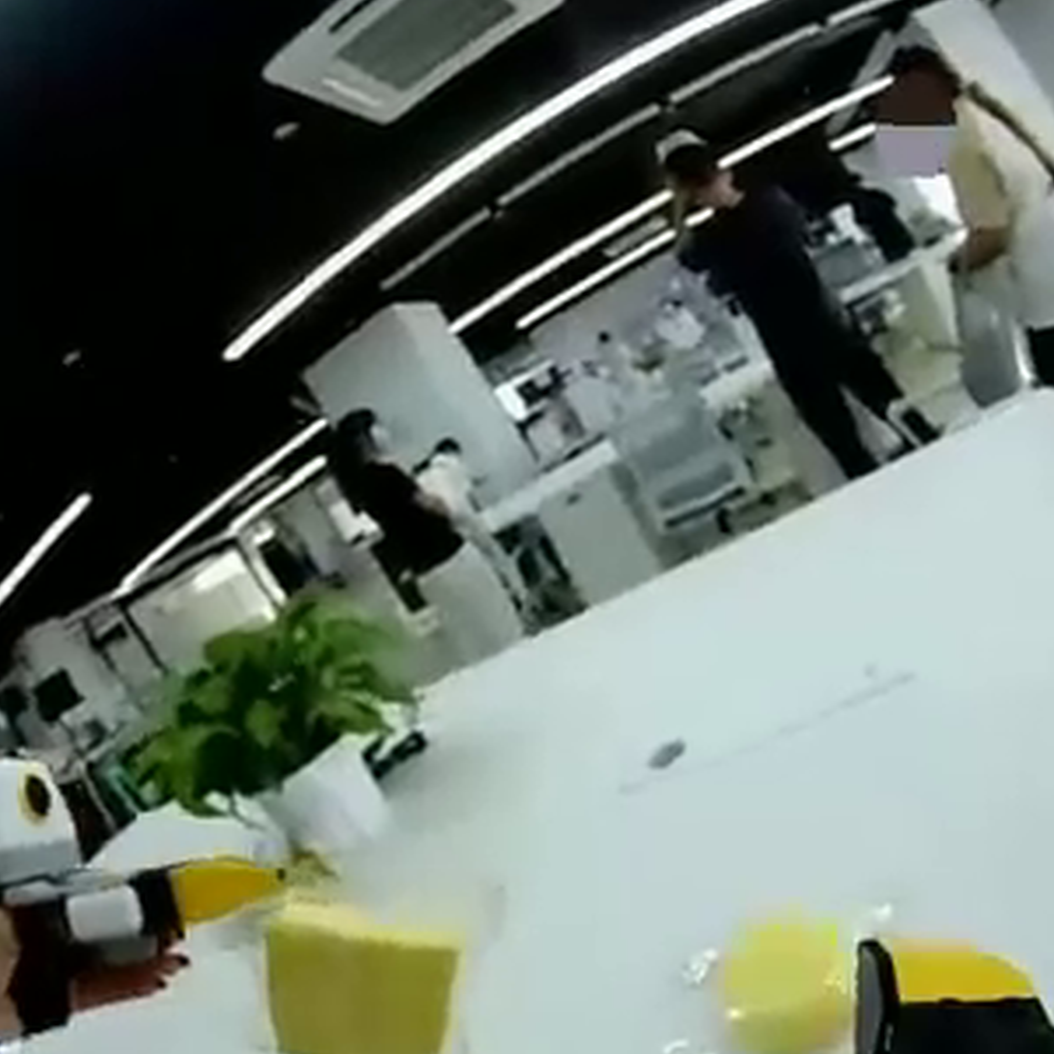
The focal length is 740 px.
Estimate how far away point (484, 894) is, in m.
0.649
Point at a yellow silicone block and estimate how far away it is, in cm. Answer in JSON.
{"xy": [358, 985], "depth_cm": 29.6}
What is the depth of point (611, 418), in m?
5.538
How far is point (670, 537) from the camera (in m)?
3.261
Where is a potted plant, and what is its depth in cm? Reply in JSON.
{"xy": [271, 716], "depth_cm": 81.2}
